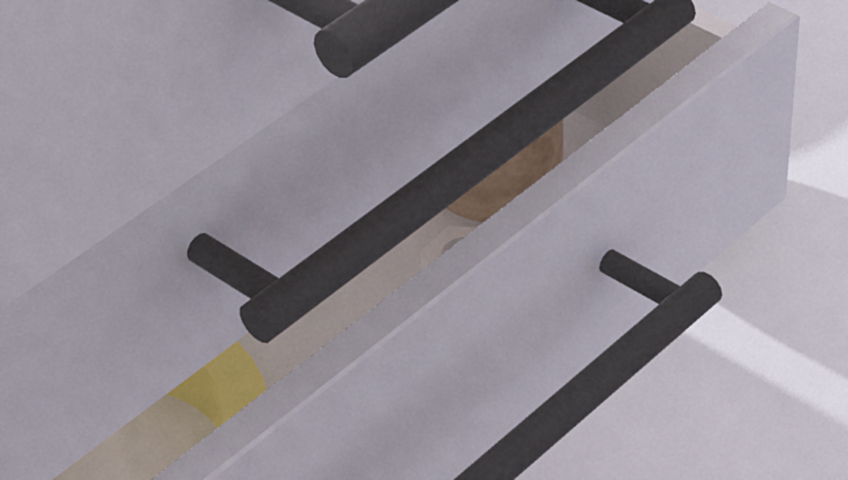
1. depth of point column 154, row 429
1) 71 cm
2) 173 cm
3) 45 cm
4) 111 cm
1
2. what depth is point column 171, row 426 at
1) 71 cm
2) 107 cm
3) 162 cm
1
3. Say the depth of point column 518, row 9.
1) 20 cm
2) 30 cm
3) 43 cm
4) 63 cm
4
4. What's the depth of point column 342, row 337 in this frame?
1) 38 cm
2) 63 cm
2
